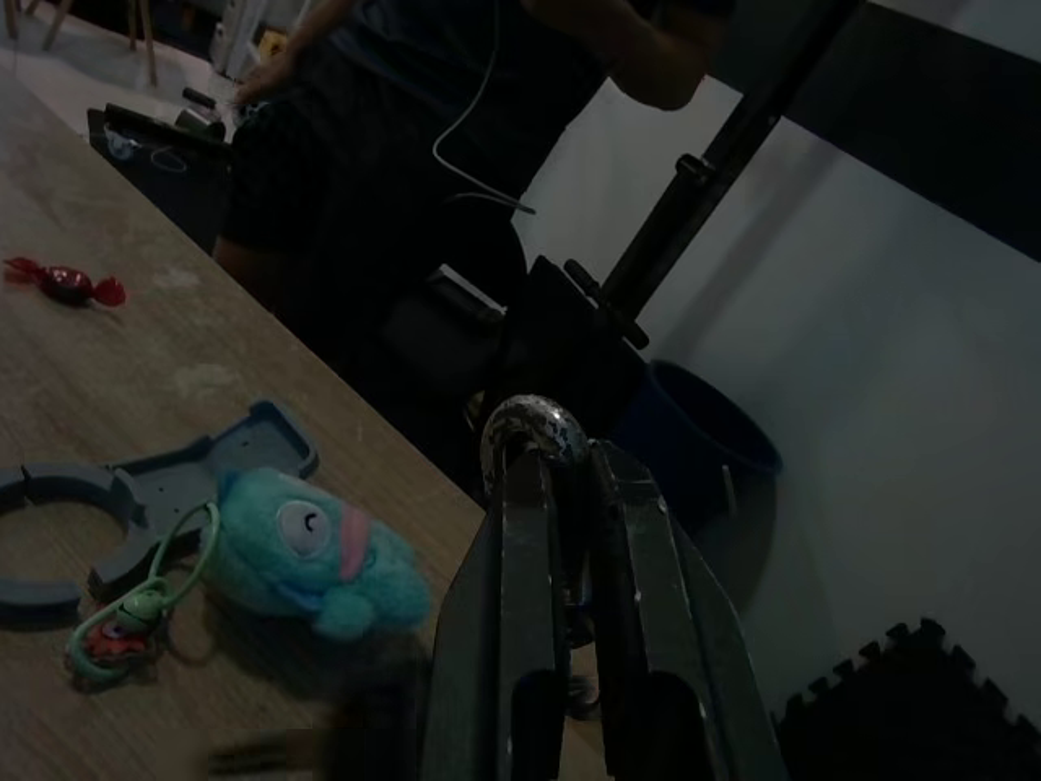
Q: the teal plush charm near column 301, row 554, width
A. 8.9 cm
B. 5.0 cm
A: B
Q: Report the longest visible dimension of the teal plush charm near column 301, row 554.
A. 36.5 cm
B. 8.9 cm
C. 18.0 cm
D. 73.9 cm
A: B
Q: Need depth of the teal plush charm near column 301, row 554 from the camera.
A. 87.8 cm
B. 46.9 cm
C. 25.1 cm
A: C
